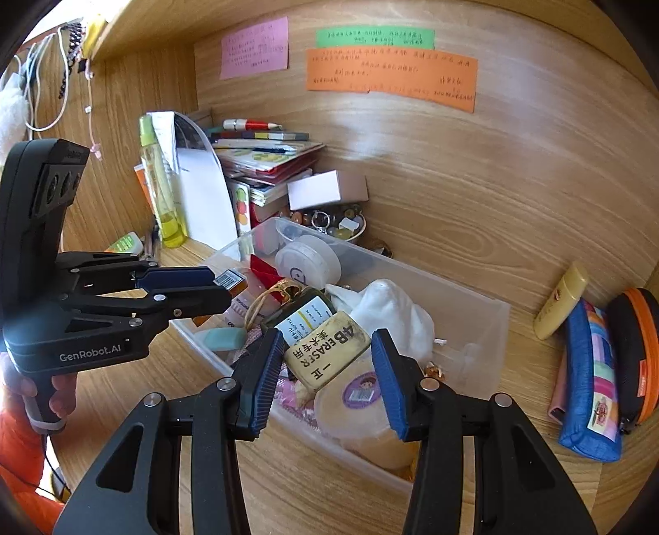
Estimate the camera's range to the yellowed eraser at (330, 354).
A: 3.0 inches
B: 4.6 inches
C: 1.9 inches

B

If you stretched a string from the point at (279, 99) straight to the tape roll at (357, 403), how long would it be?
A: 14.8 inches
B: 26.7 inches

A

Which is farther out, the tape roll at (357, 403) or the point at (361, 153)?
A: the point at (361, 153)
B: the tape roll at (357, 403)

A

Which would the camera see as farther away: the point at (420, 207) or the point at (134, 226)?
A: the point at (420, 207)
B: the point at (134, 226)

B

